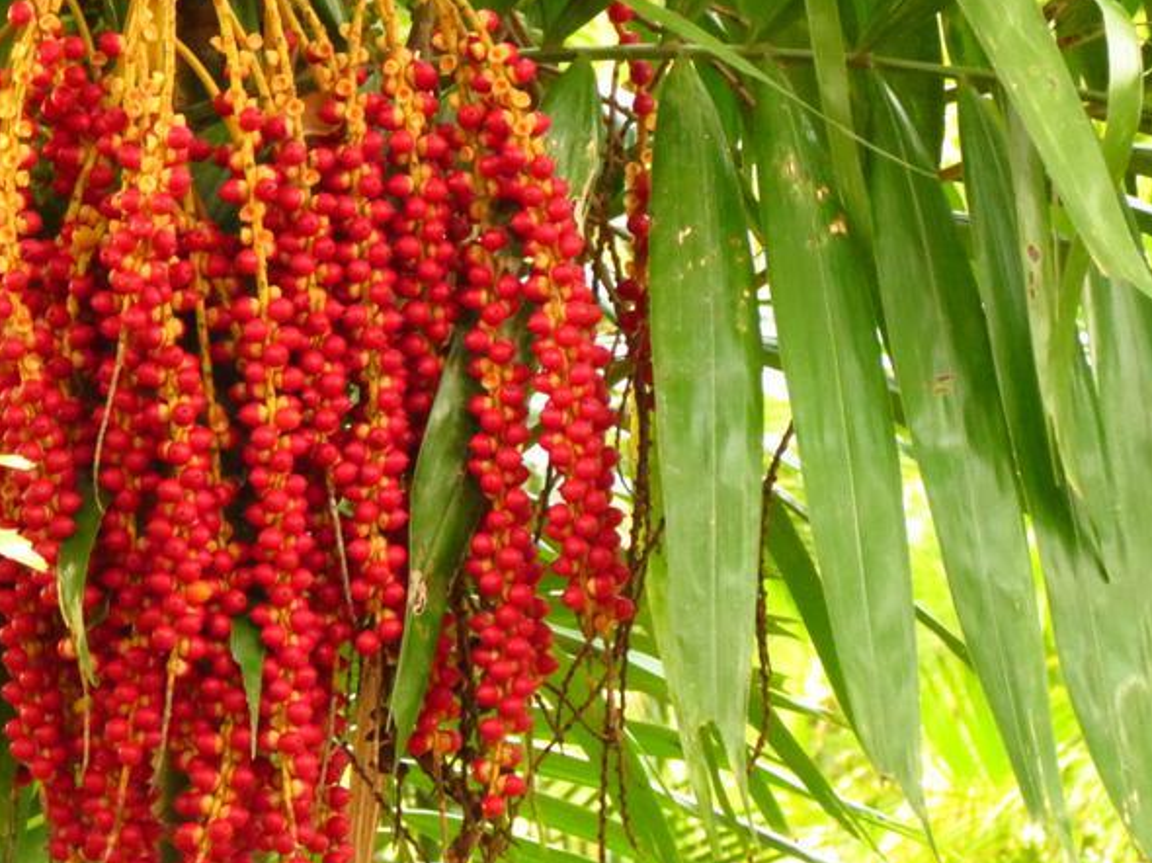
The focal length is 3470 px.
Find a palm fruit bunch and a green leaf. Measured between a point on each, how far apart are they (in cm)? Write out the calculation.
Palm fruit bunch: pixel (231, 379), depth ≈ 173.2 cm
Green leaf: pixel (961, 452), depth ≈ 176.2 cm
Offset across the image ≈ 37.2 cm
Depth offset = 176.2 − 173.2 = 3.0 cm
Total distance = √(offset across the image² + depth offset²) = √(37.2² + 3.0²) = 37.3 cm
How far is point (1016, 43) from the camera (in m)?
1.657
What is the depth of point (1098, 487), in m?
1.745
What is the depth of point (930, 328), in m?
1.786
